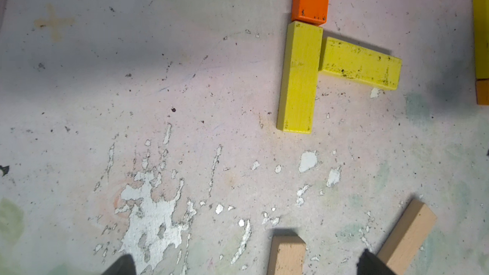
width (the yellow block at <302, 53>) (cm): 3.2
